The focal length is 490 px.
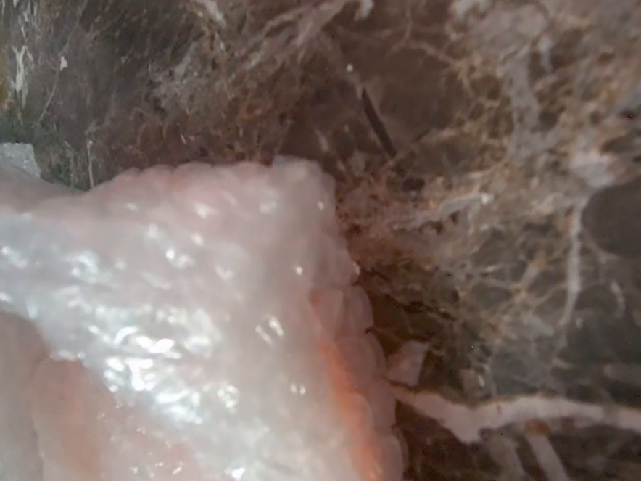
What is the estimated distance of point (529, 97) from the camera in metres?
0.084

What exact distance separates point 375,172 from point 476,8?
35 millimetres

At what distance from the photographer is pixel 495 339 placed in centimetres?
8.7

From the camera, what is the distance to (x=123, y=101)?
202 millimetres

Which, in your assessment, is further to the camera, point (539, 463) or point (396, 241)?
point (396, 241)

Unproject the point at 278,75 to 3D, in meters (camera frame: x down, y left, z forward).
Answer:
(-0.038, 0.009, 0.134)

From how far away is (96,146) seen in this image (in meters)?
0.223

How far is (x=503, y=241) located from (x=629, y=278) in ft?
0.073

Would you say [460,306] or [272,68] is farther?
[272,68]

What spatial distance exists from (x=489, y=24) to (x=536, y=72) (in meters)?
0.013

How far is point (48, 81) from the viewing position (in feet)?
0.860

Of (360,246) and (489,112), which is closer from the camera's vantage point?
(489,112)

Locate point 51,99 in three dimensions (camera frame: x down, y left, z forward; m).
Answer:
(-0.059, 0.123, 0.259)

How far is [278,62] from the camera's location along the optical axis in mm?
134

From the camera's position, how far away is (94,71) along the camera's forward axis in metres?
0.221

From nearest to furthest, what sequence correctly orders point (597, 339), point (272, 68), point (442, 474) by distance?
point (597, 339) < point (442, 474) < point (272, 68)

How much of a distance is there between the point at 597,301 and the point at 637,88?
0.100 ft

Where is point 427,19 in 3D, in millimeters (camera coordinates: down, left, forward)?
(-39, -22, 100)

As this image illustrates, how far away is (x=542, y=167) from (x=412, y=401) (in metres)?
0.051

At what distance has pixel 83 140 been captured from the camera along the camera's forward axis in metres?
0.232

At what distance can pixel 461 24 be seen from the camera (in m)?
0.094

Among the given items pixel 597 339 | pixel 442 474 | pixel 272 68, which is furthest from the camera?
pixel 272 68
